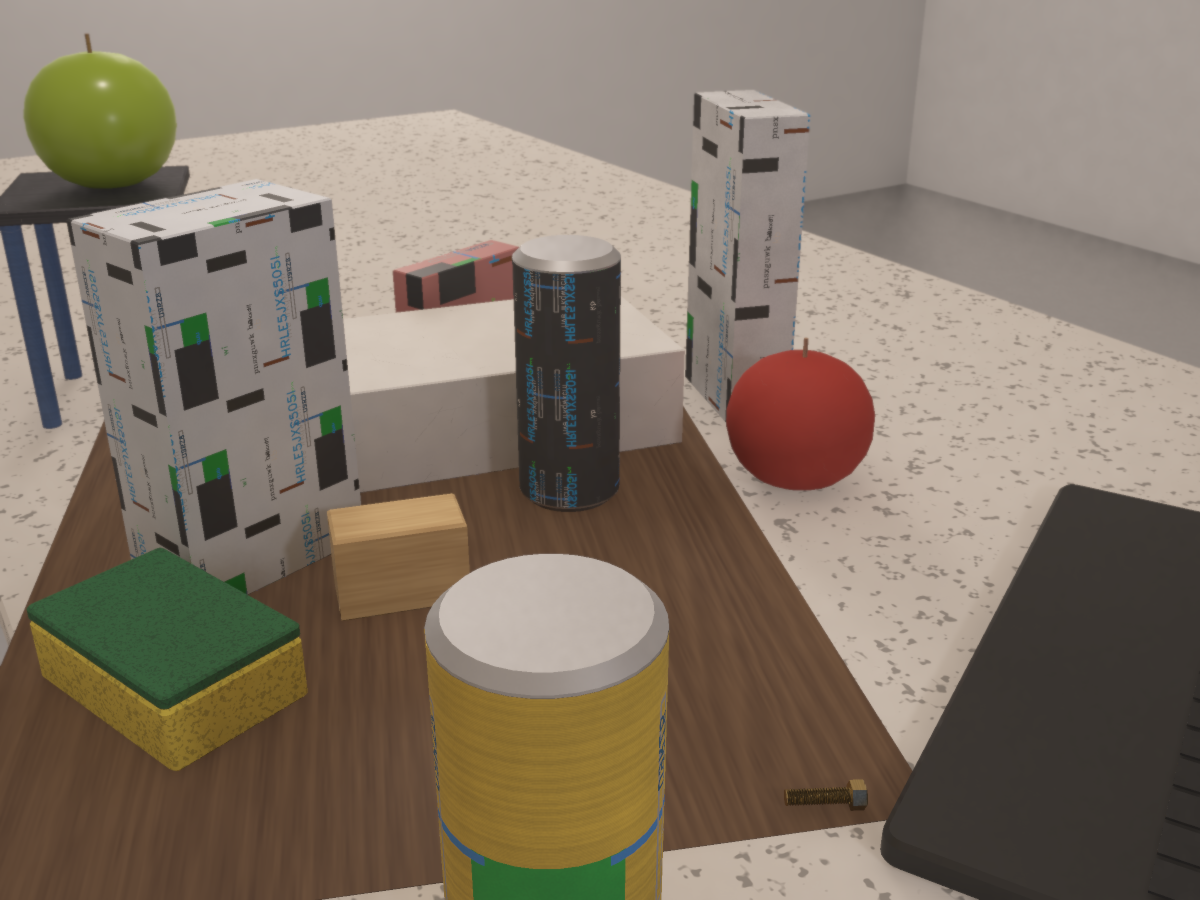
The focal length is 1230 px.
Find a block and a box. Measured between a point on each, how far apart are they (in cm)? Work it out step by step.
Block: at (396, 554), depth ≈ 53.6 cm
Box: at (222, 374), depth ≈ 51.8 cm
Difference across the image ≈ 10.5 cm
Depth difference = 53.6 - 51.8 = 1.8 cm
Distance = √(difference across the image² + depth difference²) = √(10.5² + 1.8²) = 10.7 cm
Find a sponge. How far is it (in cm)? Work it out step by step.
Pixel: (169, 655)
Edge pixels: (111, 726), (218, 579)
Span in the image = √((218 - 111)² + (726 - 579)²) = 182 px
True span ≈ 7.0 cm
Distance = focal length · true span / span in the image = 1230 · 7.0 / 182 = 47.3 cm
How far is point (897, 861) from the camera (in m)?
0.408
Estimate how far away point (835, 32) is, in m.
3.861
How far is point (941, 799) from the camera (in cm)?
42.4
